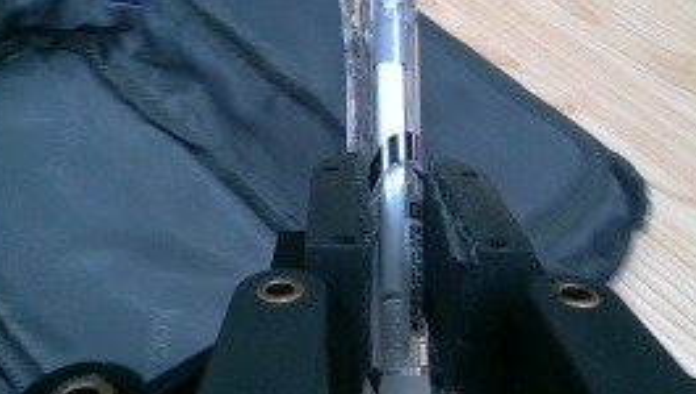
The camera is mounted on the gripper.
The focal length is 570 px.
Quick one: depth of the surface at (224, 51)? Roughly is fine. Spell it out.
two hundred three millimetres
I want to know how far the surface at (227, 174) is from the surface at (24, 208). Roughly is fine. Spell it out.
seventy millimetres
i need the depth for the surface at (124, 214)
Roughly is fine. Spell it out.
two hundred millimetres
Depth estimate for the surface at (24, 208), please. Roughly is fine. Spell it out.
one hundred ninety-seven millimetres
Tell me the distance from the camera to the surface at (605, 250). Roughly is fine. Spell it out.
one hundred eighty-two millimetres
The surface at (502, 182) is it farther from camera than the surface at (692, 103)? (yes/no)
no
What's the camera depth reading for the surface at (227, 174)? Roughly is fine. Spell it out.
two hundred six millimetres
